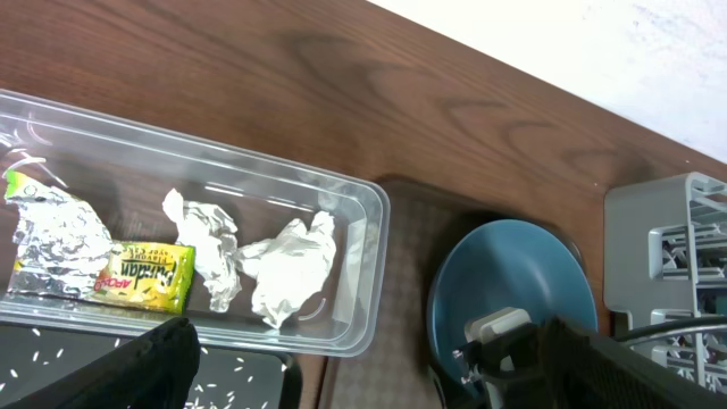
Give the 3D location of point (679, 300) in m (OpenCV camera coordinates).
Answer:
(0.342, 0.104, 0.397)

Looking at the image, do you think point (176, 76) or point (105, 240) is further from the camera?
point (176, 76)

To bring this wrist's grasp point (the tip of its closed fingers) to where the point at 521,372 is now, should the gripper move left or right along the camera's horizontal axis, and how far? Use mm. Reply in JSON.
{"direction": "right", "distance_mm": 102}

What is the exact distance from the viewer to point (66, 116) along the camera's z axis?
0.243 meters

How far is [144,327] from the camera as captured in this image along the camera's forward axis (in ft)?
0.850

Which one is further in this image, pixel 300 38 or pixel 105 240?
pixel 300 38

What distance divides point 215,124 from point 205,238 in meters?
0.128

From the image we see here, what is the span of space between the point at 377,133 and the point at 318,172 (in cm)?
15.9

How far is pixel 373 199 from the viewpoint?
29.7cm

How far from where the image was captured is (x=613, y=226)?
492 millimetres

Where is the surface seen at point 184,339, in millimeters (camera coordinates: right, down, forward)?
(-45, 33, 90)

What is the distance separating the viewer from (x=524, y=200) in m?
0.469

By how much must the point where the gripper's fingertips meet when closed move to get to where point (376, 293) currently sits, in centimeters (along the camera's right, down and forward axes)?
(0.9, 3.3, 18.1)

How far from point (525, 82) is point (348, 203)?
1.131ft

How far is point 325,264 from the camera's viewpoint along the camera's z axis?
347 mm

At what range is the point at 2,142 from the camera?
0.300 meters

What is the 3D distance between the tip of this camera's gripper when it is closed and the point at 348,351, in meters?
0.182

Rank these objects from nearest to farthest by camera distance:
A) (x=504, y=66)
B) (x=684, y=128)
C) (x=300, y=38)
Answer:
(x=300, y=38) → (x=504, y=66) → (x=684, y=128)

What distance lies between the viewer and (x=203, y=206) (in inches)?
12.28

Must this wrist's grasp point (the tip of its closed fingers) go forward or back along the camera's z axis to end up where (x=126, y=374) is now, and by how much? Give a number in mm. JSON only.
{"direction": "back", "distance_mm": 27}

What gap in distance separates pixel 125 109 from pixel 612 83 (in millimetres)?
594

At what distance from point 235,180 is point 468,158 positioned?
0.903 feet

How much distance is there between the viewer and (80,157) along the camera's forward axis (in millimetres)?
316

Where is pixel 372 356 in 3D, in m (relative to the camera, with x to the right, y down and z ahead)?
(0.006, 0.149, 0.363)

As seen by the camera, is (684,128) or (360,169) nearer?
(360,169)

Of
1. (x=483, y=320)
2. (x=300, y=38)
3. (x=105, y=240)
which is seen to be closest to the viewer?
(x=483, y=320)

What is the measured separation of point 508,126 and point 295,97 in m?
0.278
